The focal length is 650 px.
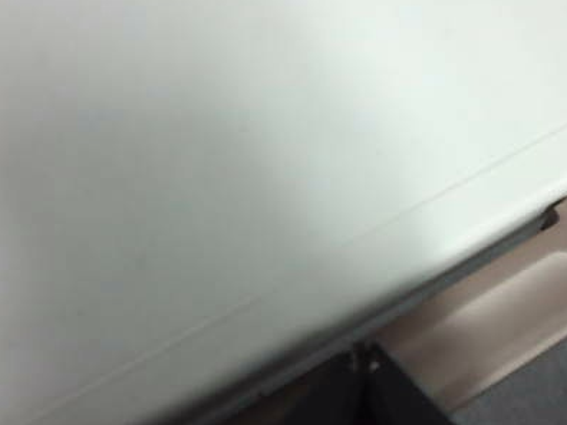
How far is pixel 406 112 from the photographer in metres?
0.145

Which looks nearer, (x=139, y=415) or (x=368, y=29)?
(x=139, y=415)

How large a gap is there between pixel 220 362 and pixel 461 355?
0.051m

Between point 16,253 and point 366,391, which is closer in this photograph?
point 366,391

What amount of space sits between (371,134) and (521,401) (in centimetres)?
22.9

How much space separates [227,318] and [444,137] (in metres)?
0.061

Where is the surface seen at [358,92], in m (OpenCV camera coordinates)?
(0.017, -0.027, 0.147)

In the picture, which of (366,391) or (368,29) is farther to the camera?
(368,29)

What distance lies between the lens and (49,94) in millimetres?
149

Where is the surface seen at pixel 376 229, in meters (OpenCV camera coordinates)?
(0.019, 0.003, 0.135)

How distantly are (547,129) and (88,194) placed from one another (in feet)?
0.328

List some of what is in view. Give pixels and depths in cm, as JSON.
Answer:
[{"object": "handle", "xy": [524, 316], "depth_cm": 13.8}]

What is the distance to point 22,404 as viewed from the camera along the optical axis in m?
0.126

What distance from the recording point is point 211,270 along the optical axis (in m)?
0.133

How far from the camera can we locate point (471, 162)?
140 mm

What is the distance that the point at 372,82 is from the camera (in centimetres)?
14.8

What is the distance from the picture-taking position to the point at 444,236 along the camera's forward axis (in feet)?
0.439

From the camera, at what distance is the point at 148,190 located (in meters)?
0.140
